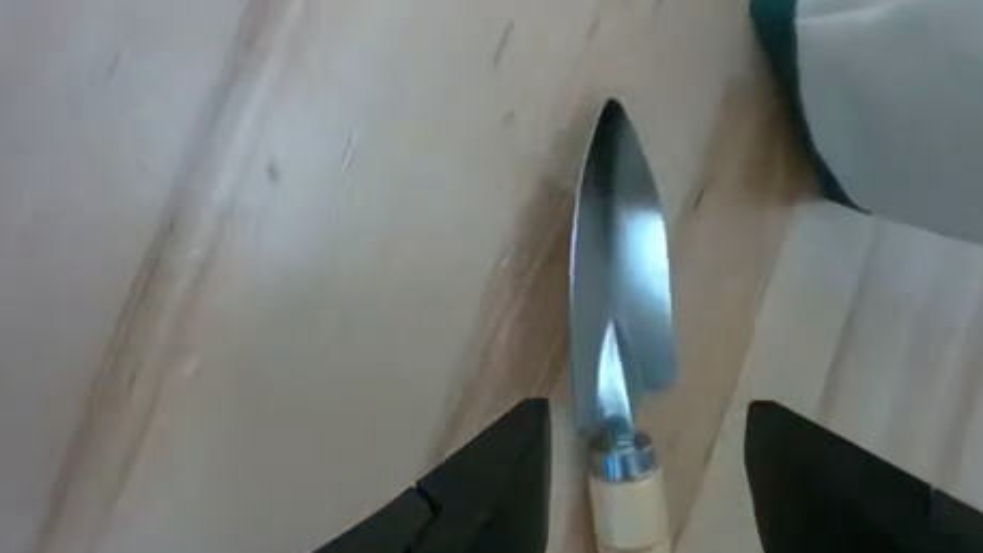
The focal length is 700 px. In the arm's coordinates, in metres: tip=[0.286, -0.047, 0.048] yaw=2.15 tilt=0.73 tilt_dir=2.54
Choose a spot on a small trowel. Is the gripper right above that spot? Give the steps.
Small trowel: at (620, 379)
Spot straight below the gripper: (501, 385)
Offset right in the image: about 0.026 m
Offset up in the image: about -0.002 m
Image right, in the arm's axes = (cos(yaw), sin(yaw)) = (cos(2.15), sin(2.15)) = (-0.547, 0.837)
Image up, in the arm's axes = (-sin(yaw), cos(yaw)) = (-0.837, -0.547)
Move = offset right * image right + offset up * image up = 0.026 * (-0.547, 0.837) + (-0.002) * (-0.837, -0.547) = (-0.013, 0.023) m
Goal = tip + move = (0.286, -0.047) + (-0.013, 0.023) = (0.273, -0.024) m
Length of the move = sqrt((-0.013)^2 + 0.023^2) = 0.026 m
Lined up (within 0.02 m)? 0.026 >= 0.02, so no
